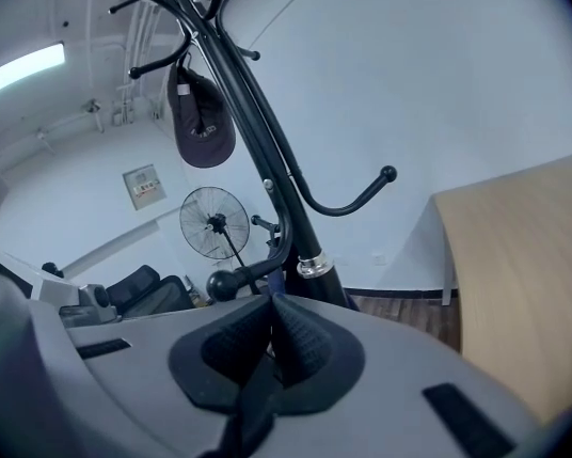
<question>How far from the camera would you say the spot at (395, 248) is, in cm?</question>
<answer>93.8 centimetres</answer>
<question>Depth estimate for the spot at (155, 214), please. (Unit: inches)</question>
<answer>71.2 inches</answer>
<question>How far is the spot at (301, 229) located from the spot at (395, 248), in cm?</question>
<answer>100.8 centimetres</answer>
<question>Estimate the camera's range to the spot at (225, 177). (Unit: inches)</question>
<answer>65.6 inches</answer>
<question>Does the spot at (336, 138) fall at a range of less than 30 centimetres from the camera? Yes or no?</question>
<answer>No</answer>
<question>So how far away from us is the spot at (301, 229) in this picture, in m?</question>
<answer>0.198 metres</answer>
